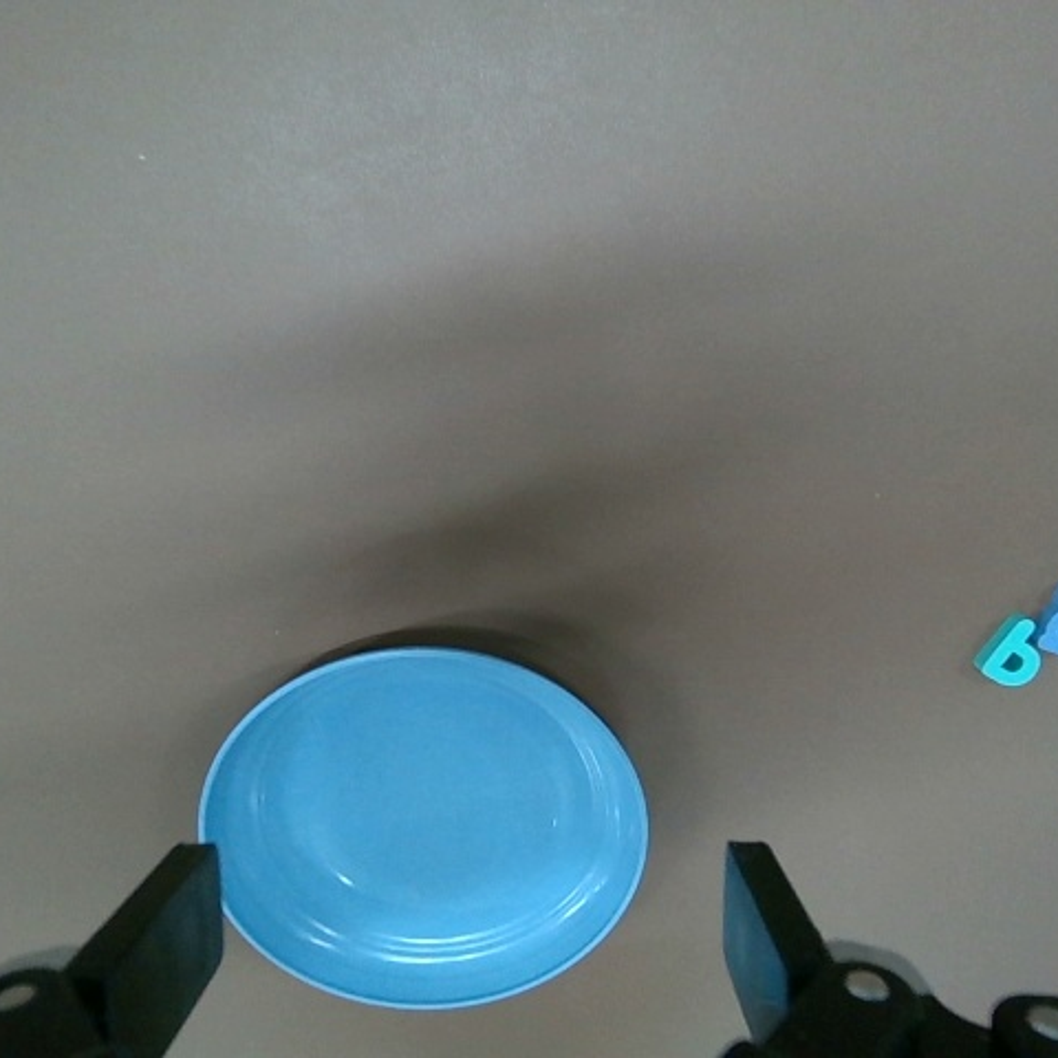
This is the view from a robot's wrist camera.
Teleop here, how wide is the blue plate at 422,814 so I can set the jaws?
=> Edge to edge, the blue plate at 422,814 spans 194 millimetres.
I'd like to know the distance between the blue plate at 422,814 and the teal letter at 1010,660.
=> The vector from the blue plate at 422,814 to the teal letter at 1010,660 has a length of 280 millimetres.
Compute the depth of the blue plate at 422,814 in camera coordinates.
=> The z-distance from the camera to the blue plate at 422,814 is 396 millimetres.
